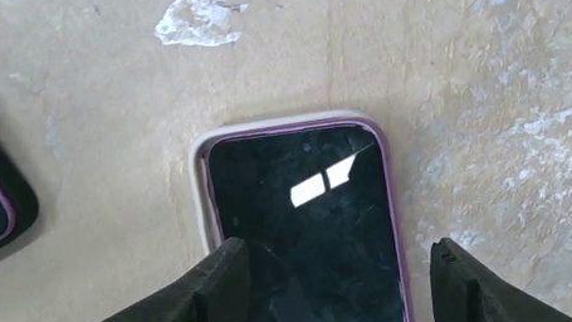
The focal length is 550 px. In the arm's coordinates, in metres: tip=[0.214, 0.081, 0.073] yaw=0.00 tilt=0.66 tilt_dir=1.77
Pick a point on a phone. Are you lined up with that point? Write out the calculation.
Phone: at (293, 175)
Spot straight below the gripper: (363, 198)
Error right in the image ≈ -0.027 m
Error up in the image ≈ 0.008 m
Image right, in the arm's axes = (cos(yaw), sin(yaw)) = (cos(0.00), sin(0.00)) = (1.000, 0.000)
Image up, in the arm's axes = (-sin(yaw), cos(yaw)) = (0.000, 1.000)
Move = error right * image right + error up * image up = -0.027 * (1.000, 0.000) + 0.008 * (0.000, 1.000) = (-0.027, 0.008) m
Goal = tip + move = (0.214, 0.081) + (-0.027, 0.008) = (0.187, 0.089) m
Length of the move = sqrt((-0.027)^2 + 0.008^2) = 0.028 m
Lined up (within 0.02 m)? 0.028 >= 0.02, so no
